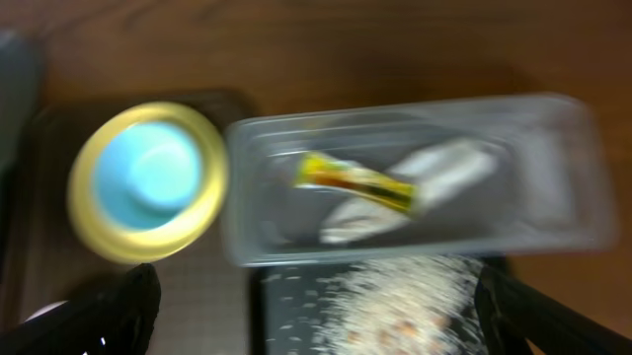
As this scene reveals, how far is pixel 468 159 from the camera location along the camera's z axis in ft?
1.134

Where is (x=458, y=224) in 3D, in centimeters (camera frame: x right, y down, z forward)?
(16.4, 5.5, 36.0)

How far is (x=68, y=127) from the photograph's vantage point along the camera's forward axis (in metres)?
0.416

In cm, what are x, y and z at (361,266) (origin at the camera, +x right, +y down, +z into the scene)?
(5.5, 10.3, 36.1)

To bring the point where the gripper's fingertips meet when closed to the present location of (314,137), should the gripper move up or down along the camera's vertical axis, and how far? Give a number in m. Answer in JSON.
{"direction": "up", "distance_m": 0.076}

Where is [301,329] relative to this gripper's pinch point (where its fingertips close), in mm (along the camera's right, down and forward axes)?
(-12, 136, 259)

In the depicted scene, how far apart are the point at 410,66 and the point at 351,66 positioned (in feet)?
0.245

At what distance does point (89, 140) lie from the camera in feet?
1.274

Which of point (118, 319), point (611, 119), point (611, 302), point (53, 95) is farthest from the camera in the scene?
point (53, 95)

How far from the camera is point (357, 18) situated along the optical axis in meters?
0.421

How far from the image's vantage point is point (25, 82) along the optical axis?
416mm

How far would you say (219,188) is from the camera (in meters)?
0.379

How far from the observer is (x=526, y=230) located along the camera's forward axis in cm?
34.7

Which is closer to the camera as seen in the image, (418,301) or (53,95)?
(418,301)

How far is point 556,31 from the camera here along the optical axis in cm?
40.0

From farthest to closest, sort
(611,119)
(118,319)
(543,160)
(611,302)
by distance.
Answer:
(611,119) → (611,302) → (543,160) → (118,319)

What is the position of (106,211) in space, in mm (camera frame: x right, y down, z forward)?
(-224, 39, 344)

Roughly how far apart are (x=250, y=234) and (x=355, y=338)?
169 millimetres

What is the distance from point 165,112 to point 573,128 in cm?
43.1

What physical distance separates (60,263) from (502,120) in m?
0.530

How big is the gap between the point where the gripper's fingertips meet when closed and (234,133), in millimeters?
224

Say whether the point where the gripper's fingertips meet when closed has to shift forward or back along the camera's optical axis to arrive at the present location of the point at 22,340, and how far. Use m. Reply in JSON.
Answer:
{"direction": "back", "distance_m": 0.039}

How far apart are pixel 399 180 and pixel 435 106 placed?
3.69 inches

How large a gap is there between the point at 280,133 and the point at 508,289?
0.878 ft

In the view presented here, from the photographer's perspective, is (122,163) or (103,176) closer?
(103,176)

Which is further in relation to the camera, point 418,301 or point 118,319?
point 418,301

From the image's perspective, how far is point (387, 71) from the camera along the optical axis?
405mm
